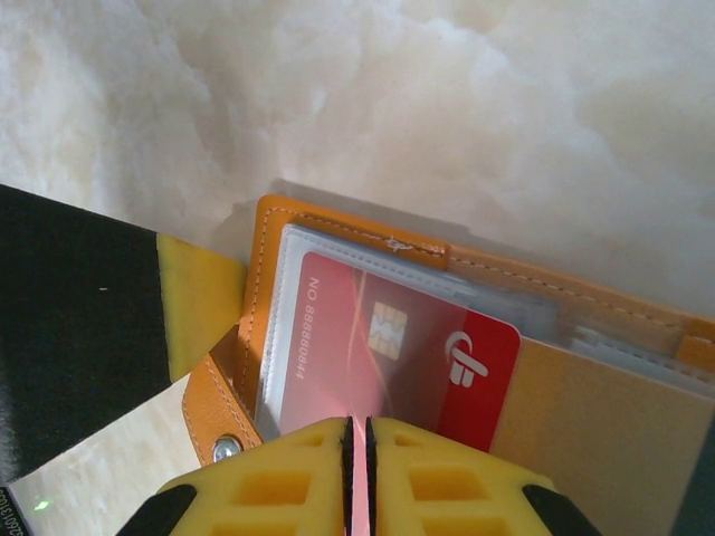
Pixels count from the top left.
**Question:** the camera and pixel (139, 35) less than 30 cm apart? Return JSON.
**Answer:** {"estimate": true}

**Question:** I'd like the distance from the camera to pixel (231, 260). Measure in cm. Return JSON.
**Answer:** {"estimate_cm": 12.2}

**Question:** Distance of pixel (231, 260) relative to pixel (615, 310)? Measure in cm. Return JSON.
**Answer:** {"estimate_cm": 9.3}

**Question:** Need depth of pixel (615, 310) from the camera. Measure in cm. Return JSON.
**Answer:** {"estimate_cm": 7.7}

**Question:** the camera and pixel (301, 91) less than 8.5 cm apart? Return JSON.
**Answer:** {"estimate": false}

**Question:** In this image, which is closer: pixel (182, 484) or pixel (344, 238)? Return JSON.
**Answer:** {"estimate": "pixel (182, 484)"}

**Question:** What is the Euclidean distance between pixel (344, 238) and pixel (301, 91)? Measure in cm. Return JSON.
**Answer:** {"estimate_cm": 4.2}

